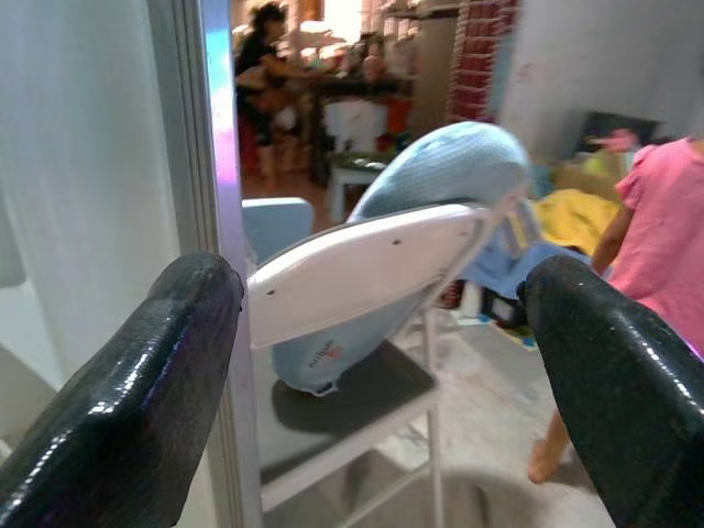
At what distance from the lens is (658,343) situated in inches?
2.55

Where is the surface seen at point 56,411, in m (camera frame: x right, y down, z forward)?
(-0.038, 0.019, 0.057)

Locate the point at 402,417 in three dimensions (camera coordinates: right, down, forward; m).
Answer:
(0.081, 0.261, 0.743)

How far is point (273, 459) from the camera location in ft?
1.977

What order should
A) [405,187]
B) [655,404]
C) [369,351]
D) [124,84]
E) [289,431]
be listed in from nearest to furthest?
[655,404] < [124,84] < [405,187] < [289,431] < [369,351]

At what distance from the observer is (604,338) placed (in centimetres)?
7.1

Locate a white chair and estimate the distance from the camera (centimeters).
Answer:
[362,274], 52.3 centimeters

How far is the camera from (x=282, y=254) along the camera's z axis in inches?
16.99

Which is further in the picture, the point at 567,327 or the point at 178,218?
the point at 178,218

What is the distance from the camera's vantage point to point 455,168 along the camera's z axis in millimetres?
512

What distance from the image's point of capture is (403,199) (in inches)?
20.59

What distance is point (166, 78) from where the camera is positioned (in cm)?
25.8

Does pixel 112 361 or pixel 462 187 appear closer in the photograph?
pixel 112 361

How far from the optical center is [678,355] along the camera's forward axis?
63mm

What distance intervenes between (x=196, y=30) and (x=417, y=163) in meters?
0.302

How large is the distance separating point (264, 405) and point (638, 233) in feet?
2.474

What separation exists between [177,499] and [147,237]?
0.877 feet

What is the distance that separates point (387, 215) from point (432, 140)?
10.3cm
